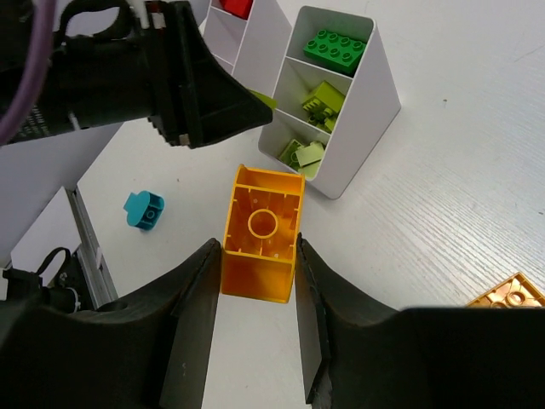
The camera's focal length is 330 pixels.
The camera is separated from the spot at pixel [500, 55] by 35.5 centimeters.
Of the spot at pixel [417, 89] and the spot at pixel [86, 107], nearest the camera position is the spot at pixel [86, 107].
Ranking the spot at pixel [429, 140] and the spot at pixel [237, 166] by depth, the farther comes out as the spot at pixel [237, 166].
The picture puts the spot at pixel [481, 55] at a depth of 36.5 centimeters.
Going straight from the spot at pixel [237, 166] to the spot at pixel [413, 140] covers 24.9 centimeters.
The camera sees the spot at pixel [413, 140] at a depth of 37.8 centimeters.
